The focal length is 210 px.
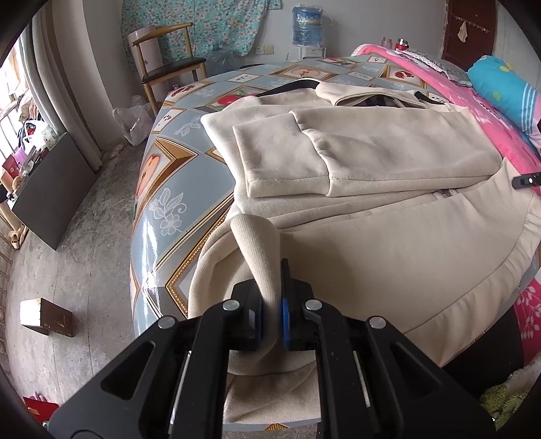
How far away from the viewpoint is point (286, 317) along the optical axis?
2.92 inches

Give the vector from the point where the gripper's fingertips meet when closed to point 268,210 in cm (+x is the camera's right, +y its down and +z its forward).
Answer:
(-0.2, -3.7, 1.3)

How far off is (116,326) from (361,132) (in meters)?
0.893

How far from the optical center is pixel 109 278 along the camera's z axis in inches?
24.27

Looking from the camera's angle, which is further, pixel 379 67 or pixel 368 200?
pixel 379 67

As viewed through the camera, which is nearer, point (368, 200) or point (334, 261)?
point (334, 261)

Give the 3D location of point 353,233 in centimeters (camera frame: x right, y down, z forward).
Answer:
(5.6, 1.3, 13.5)

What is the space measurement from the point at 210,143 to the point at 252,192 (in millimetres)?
127

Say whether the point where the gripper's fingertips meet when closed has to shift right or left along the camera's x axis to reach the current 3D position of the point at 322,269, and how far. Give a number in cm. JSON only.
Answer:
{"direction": "right", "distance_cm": 3.1}

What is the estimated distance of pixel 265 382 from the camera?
0.088 m

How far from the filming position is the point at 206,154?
0.219 meters

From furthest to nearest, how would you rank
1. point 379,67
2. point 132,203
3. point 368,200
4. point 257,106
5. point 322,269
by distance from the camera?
point 132,203
point 379,67
point 257,106
point 368,200
point 322,269

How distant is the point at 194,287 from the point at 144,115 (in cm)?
142.7

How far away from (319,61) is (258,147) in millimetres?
511

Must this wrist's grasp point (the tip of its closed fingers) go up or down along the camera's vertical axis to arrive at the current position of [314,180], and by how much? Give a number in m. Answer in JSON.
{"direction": "up", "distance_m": 0.061}

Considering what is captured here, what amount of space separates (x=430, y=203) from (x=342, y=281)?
0.111 m

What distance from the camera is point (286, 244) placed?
0.435 feet

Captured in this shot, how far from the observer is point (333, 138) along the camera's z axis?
182 millimetres

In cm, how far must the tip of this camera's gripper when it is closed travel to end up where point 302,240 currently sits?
2.7

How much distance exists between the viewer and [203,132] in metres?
0.248

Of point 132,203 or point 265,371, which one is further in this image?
point 132,203

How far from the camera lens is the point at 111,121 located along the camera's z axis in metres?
1.040

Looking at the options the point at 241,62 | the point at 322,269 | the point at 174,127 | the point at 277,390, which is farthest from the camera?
the point at 241,62

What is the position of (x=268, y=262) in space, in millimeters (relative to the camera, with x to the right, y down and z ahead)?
(-2, 23, 96)

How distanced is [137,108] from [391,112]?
4.761 feet

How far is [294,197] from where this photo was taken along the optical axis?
153mm

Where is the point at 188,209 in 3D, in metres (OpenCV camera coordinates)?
(-0.073, -0.005, 0.174)
